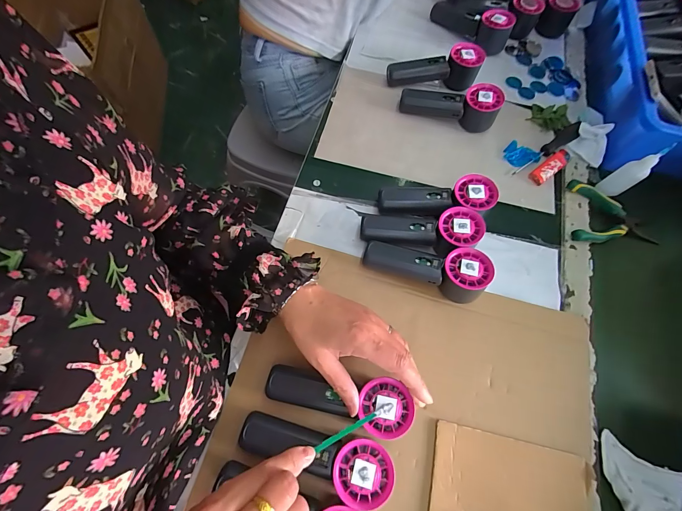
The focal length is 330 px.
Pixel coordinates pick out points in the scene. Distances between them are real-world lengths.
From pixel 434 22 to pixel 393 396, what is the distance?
696 mm

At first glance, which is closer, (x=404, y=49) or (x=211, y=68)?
(x=404, y=49)

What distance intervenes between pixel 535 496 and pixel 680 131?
51.0cm

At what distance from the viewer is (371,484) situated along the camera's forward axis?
30.3 centimetres

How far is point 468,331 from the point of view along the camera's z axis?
1.381 feet

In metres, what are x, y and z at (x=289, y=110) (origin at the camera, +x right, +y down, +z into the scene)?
(-0.104, -0.296, 0.664)

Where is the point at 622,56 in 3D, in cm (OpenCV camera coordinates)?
(47.4, -33.5, 54.8)

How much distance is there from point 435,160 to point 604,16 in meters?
0.51

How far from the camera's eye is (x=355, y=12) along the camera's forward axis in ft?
1.95

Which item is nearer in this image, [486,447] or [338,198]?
[486,447]

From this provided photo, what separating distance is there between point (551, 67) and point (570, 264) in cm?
40.1

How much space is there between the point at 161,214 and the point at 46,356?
177mm

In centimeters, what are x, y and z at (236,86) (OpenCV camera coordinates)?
(-47.3, -76.8, 147.8)

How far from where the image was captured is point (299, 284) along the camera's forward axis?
328 millimetres

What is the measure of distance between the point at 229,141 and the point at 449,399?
2.527ft

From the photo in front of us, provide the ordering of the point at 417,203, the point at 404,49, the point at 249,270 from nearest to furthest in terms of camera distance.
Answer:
the point at 249,270 < the point at 417,203 < the point at 404,49

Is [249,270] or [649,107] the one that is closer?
[249,270]

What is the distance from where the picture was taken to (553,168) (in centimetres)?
51.5

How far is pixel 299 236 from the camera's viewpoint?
1.495 feet

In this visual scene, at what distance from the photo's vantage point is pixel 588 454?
36.7 cm

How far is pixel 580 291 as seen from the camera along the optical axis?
451mm

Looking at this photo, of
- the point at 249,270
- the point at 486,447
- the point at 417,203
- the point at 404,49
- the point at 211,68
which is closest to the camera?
the point at 249,270

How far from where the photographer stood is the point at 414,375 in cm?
30.5
